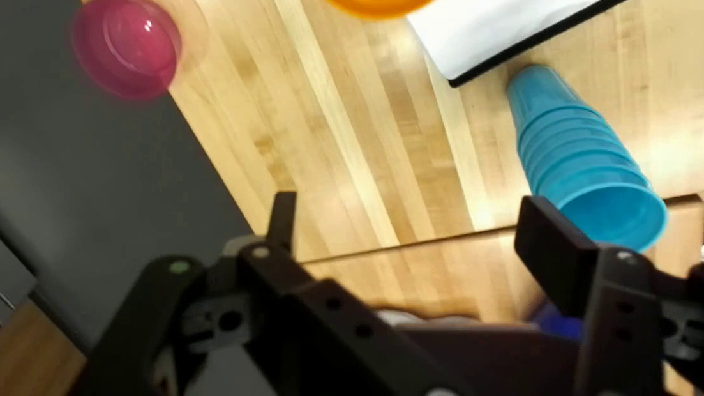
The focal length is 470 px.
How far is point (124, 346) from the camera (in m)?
0.084
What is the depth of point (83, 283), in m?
2.378
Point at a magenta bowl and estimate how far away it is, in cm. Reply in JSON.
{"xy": [124, 48], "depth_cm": 54.3}
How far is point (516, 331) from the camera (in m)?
0.094
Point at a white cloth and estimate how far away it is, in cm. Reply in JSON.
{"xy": [505, 0], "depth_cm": 46.2}
